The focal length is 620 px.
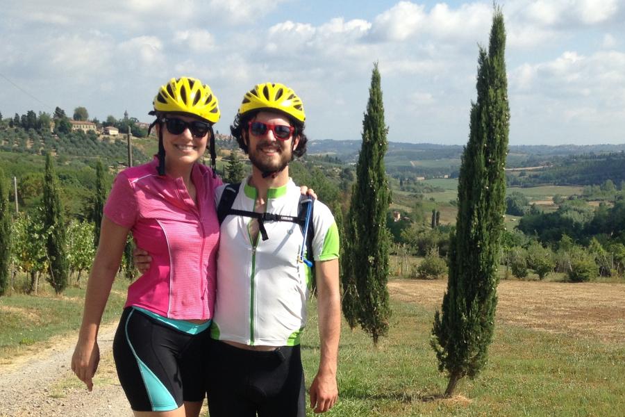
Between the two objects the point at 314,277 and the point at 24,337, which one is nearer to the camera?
the point at 314,277

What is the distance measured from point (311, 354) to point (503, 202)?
5065mm

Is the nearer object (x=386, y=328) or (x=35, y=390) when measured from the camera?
(x=35, y=390)

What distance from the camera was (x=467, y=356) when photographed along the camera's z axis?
7.91 metres

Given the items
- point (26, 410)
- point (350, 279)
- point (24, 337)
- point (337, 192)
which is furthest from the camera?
point (337, 192)

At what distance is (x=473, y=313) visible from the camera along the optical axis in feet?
25.8

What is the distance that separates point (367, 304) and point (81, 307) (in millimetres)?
10183

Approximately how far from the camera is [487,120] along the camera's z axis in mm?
7758

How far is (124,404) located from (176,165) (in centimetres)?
524

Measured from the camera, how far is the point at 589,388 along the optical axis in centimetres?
874

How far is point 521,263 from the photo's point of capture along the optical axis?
44.8 m

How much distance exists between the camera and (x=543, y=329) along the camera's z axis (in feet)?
67.3

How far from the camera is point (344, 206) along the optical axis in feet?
221

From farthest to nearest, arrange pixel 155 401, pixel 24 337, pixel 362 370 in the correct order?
pixel 24 337
pixel 362 370
pixel 155 401

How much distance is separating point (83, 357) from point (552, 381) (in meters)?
8.29

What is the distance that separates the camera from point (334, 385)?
2.83 m

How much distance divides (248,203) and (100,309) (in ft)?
2.66

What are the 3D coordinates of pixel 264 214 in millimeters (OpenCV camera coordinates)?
(-216, 26, 2768)

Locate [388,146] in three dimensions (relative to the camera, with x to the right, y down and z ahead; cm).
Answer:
(170, -138, 1387)

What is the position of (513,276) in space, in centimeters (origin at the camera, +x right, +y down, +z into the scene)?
(1475, 502, 4541)

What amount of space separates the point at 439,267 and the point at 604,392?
1412 inches

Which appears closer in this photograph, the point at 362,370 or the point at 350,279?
the point at 362,370

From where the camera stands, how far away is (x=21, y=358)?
1097 centimetres
